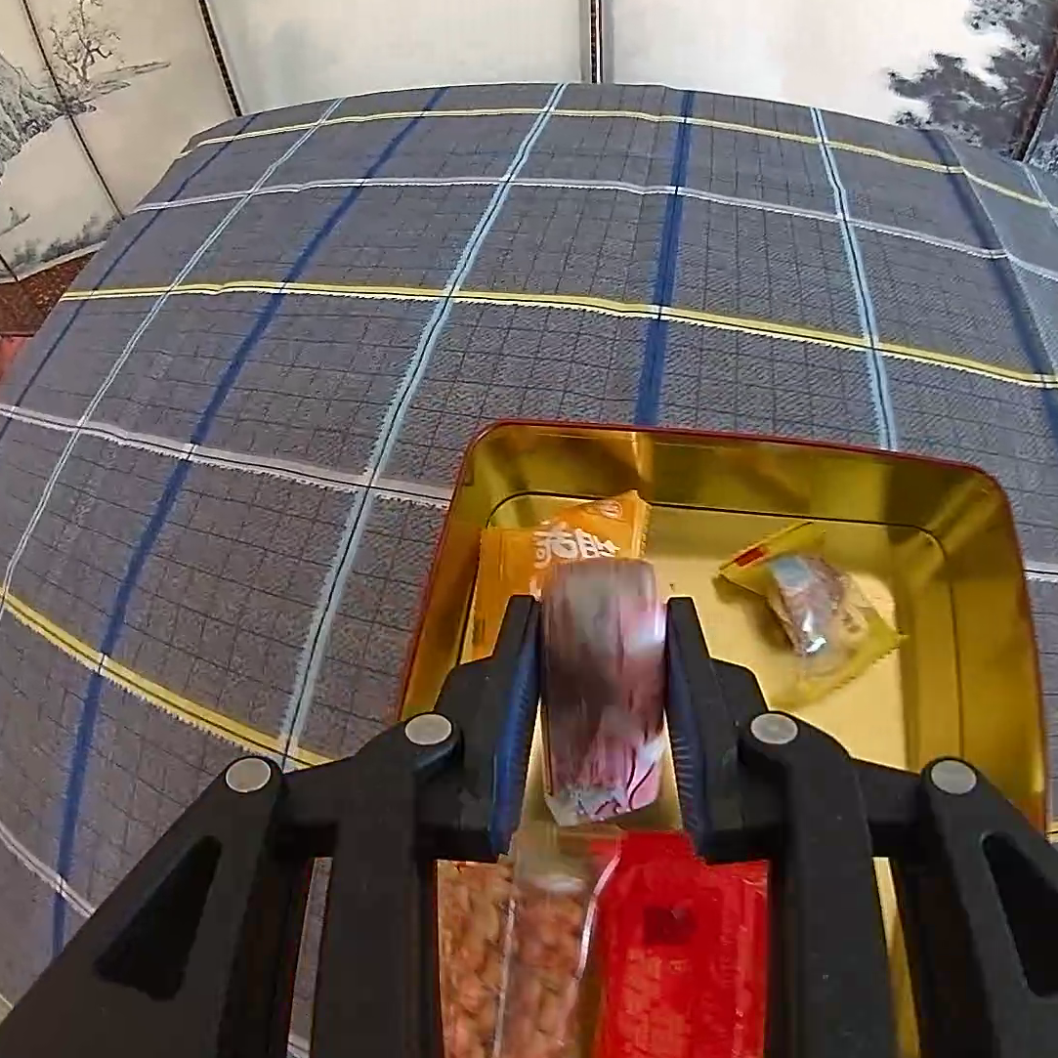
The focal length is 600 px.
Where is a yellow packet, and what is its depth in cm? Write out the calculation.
Pixel: (517, 559)
Edges: (472, 602), (638, 495)
Size in the image = sqrt((638 - 472)^2 + (602 - 495)^2) = 197 px
Actual size ≈ 6.3 cm
Depth = focal length * actual size / size in the image = 600 * 6.3 / 197 = 19.2 cm
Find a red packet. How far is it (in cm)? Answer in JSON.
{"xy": [685, 929], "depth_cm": 13.0}
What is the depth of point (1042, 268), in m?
0.31
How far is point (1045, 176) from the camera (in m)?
0.39
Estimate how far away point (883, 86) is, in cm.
50.0
